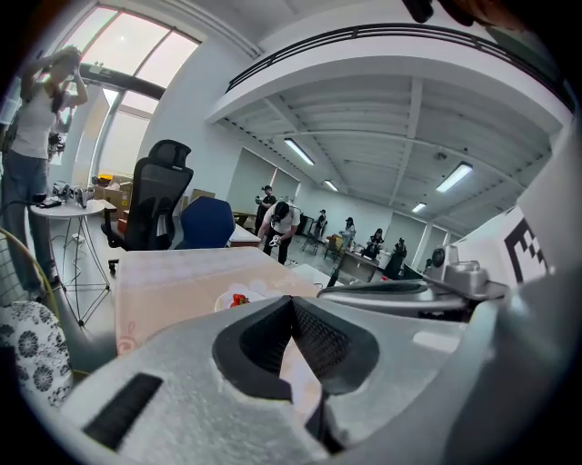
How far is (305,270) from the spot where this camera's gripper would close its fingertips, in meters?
1.131

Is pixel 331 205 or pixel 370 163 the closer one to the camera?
pixel 370 163

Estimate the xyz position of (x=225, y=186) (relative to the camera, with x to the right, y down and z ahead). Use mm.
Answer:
(-1908, -1262, 3624)

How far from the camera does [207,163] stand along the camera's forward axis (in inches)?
117.52

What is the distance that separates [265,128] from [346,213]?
12.577ft

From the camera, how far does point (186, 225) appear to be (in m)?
0.923

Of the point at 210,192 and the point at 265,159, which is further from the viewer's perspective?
the point at 265,159

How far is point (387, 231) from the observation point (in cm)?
430.9

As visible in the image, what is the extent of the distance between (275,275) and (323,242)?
4.825m

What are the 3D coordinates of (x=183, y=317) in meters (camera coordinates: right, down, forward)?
(-0.238, 0.192, 0.225)

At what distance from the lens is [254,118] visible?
256.7 cm

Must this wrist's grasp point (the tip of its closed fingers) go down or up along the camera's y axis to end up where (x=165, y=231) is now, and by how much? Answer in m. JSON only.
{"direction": "up", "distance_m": 0.048}

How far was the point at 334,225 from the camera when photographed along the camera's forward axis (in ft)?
16.442

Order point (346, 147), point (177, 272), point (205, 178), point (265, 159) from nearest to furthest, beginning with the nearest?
point (177, 272) < point (346, 147) < point (205, 178) < point (265, 159)

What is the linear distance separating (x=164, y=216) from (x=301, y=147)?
3.096 m

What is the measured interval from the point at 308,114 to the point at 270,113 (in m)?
0.799

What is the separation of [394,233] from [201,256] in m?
5.460

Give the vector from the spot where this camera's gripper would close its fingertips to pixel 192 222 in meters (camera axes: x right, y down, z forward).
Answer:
(-0.784, -0.112, 0.829)

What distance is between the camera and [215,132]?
2.784m

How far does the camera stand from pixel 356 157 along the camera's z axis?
287.5 centimetres

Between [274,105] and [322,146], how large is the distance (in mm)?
1623

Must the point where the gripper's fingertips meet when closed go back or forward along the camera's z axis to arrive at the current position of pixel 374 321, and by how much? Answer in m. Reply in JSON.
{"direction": "back", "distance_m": 0.049}

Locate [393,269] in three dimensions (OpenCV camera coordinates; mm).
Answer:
(2768, 1062, 3169)

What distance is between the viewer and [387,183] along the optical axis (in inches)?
131.00

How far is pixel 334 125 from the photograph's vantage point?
2.080 meters

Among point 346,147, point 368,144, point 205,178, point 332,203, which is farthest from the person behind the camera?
point 332,203
